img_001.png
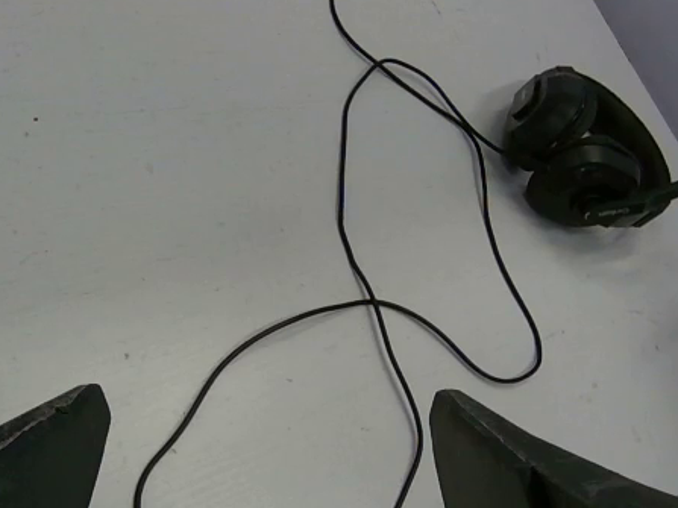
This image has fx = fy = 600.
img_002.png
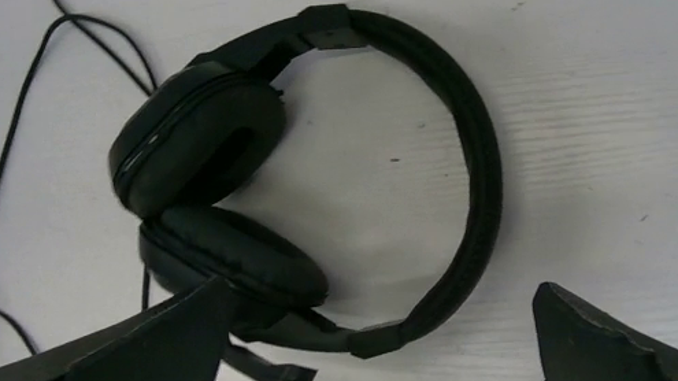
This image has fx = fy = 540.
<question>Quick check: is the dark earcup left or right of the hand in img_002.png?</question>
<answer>left</answer>
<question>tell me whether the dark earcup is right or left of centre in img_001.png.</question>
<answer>right</answer>
